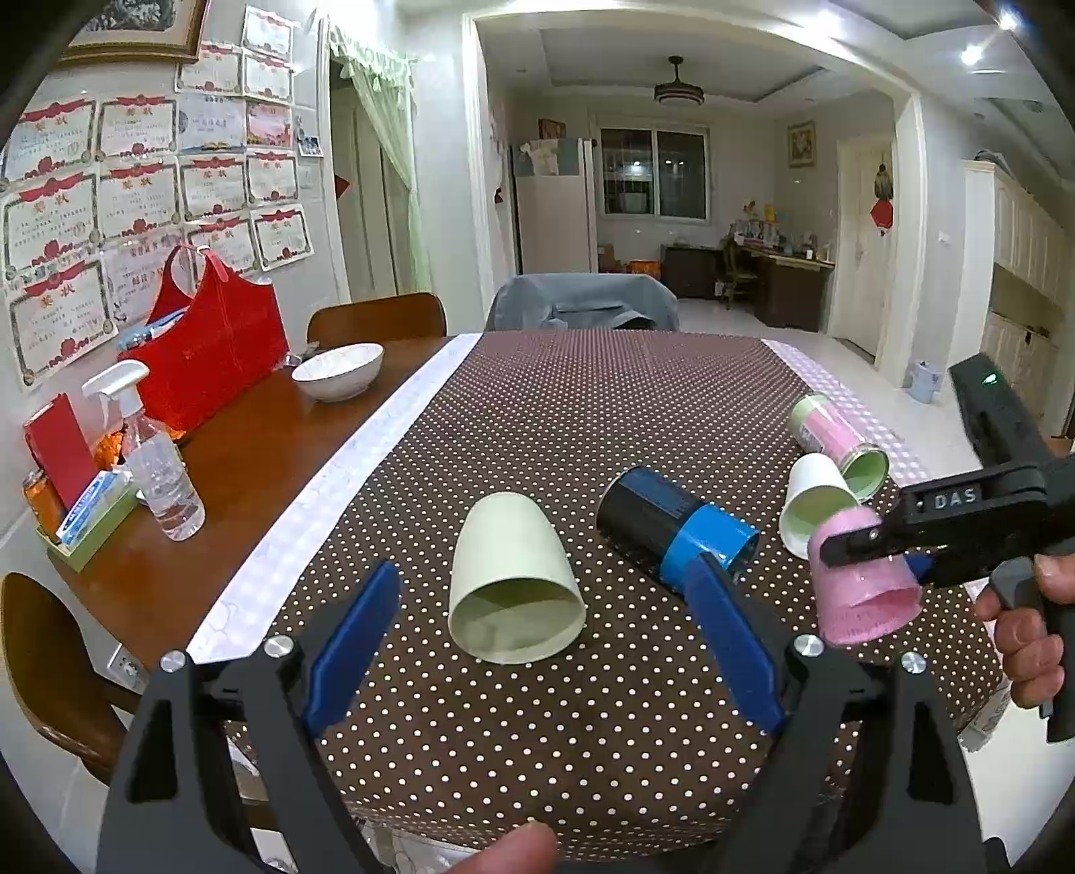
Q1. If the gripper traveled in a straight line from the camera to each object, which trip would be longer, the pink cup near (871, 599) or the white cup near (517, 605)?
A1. the white cup

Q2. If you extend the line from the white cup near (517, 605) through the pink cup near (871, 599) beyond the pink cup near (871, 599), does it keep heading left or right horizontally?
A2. right

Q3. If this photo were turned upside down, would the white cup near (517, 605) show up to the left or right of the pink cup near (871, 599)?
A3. right

